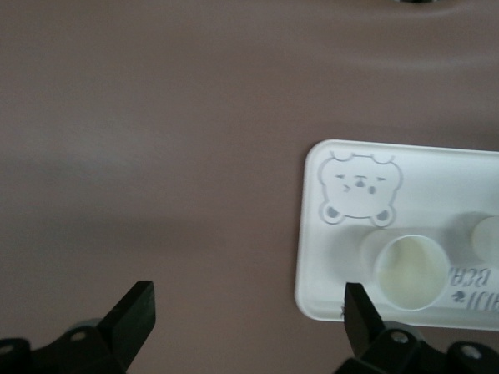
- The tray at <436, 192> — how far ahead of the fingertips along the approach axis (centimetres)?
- Around 23.8 cm forward.
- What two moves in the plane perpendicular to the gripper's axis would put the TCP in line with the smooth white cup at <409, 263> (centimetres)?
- Go 18.3 cm right and 6.5 cm down.
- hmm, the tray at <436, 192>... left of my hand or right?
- Looks like right.
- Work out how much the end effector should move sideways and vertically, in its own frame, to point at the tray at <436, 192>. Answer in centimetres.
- The gripper should go 21.7 cm right and 2.3 cm up.
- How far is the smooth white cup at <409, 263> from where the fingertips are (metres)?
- Distance is 0.302 m.
